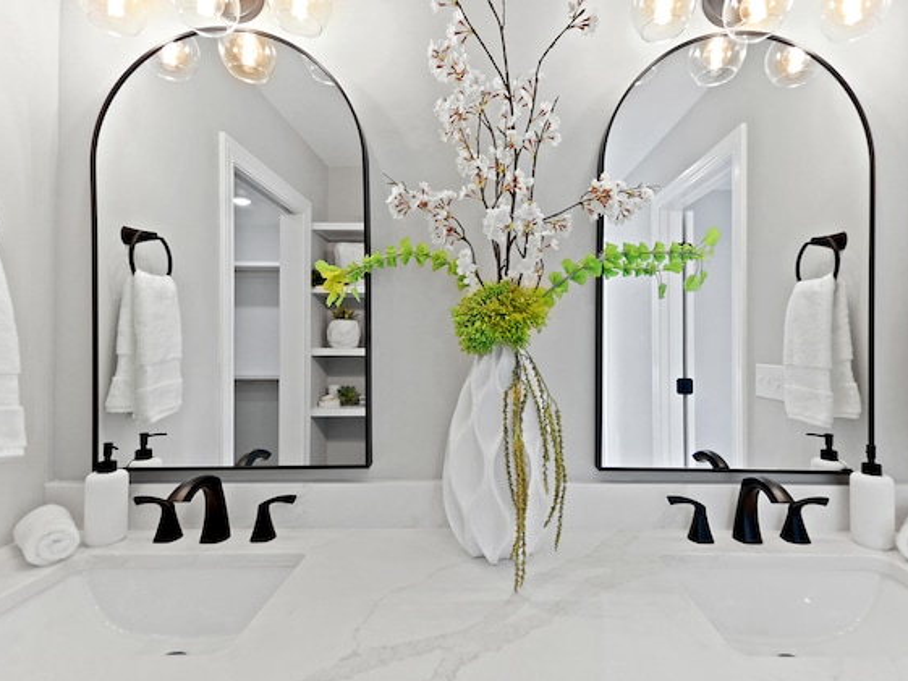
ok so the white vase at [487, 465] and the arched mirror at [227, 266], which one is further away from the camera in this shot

It would be the arched mirror.

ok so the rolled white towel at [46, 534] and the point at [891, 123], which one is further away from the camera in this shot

It would be the point at [891, 123].

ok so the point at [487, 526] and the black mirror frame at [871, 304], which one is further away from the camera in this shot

It would be the black mirror frame at [871, 304].

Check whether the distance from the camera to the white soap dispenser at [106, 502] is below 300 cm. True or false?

true

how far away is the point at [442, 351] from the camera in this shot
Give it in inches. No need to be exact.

Roughly 59 in from the viewpoint.

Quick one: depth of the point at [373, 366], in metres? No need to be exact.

1.49 m or so.

